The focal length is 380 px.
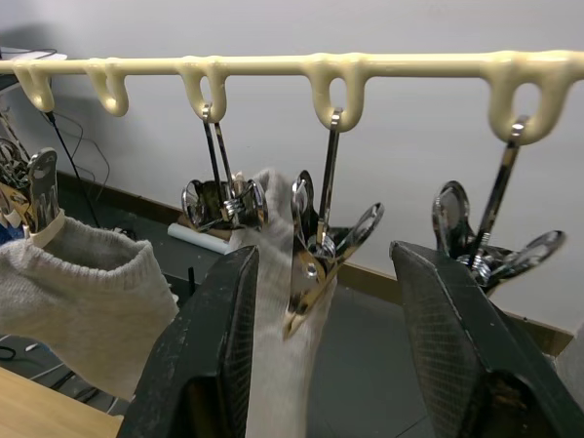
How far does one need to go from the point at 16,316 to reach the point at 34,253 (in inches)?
1.48

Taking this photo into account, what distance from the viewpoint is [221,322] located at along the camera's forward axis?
0.225 feet

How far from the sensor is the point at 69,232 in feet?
0.619

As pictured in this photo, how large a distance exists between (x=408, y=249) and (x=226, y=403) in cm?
6.1

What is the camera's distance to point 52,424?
27.1cm

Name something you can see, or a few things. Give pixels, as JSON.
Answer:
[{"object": "metal clip", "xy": [318, 251]}]

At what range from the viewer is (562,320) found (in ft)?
3.099

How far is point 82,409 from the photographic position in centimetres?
27.9

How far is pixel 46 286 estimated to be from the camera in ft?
0.618

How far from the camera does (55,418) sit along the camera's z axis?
275 millimetres

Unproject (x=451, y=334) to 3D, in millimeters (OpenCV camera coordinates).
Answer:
(29, 21, 69)

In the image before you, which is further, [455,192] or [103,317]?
[103,317]

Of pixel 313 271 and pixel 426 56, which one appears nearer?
pixel 426 56

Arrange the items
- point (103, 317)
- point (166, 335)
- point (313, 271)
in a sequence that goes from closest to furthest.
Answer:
point (166, 335)
point (313, 271)
point (103, 317)

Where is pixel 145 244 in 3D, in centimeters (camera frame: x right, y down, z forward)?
(-8.1, 1.4, 21.1)

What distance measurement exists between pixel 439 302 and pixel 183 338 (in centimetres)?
4.9

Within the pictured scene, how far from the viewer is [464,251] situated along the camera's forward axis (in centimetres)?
11.5
